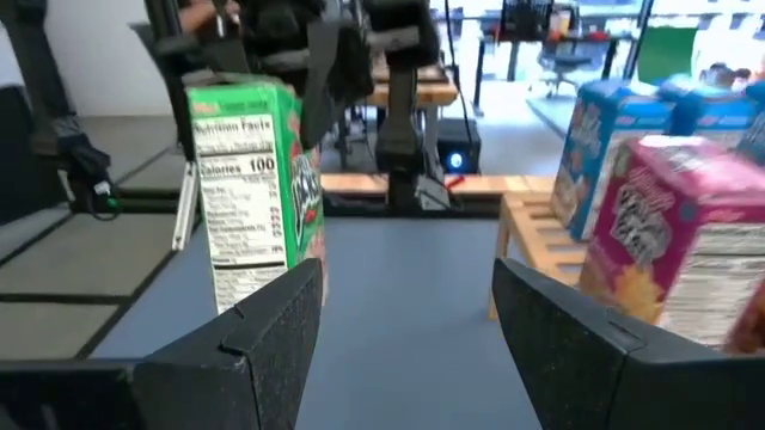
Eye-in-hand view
Swinging the camera right or left: which one points it more at the pink Raisin Bran box at (673, 268)?
(A) left
(B) right
Answer:
(B)
Say someone nudges the blue cereal box at (619, 111) straight toward the middle of the picture. Would it slide left or right?
(A) right
(B) left
Answer:
(B)
